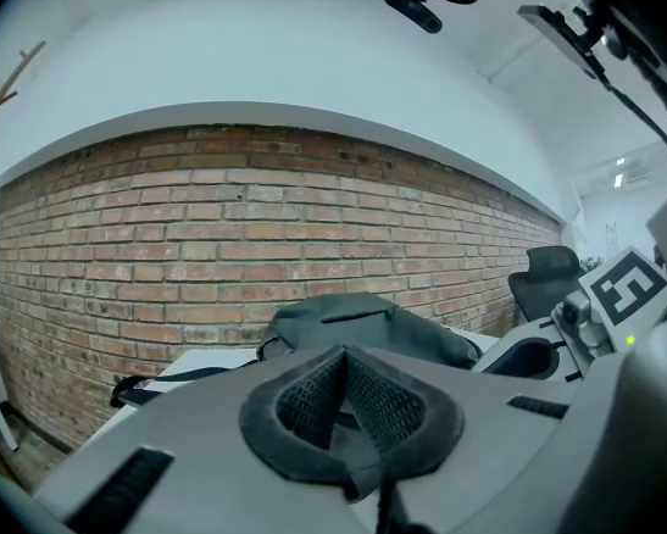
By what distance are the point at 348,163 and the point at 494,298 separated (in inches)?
40.94

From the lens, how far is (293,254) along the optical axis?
1.790 feet

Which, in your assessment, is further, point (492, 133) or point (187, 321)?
point (492, 133)

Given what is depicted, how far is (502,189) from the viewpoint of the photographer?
2.923 ft

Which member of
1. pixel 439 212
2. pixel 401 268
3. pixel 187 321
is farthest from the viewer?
pixel 439 212

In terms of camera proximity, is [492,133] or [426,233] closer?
[426,233]

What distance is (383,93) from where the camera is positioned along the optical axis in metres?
0.525

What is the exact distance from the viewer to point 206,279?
0.474m

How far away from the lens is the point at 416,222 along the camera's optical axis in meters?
0.684

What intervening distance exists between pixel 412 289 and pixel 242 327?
59.1cm

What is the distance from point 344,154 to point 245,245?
0.475 meters

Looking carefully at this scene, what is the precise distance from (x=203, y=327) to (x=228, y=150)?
1.826 ft

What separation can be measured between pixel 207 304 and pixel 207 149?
0.497m

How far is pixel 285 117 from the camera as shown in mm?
470

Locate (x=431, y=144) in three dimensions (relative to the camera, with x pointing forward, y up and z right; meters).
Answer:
(0.586, 0.487, 0.384)

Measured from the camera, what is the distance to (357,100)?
19.15 inches

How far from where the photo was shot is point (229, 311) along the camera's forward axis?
48.6 centimetres

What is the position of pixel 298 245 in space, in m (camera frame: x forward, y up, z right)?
(0.551, 0.064, -0.108)

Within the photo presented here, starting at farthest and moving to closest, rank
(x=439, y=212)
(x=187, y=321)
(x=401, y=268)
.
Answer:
(x=439, y=212) > (x=401, y=268) > (x=187, y=321)

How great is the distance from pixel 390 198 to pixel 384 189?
4.1 centimetres

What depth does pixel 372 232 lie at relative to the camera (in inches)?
24.57

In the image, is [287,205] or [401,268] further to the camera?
[401,268]

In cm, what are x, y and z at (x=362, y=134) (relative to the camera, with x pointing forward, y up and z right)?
(56.1, 47.3, 10.0)
